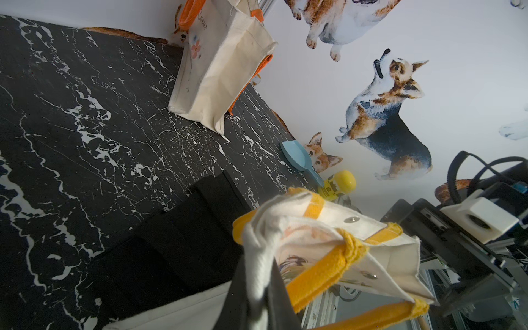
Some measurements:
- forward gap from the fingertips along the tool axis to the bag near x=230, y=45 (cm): 34.7
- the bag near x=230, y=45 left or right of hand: left
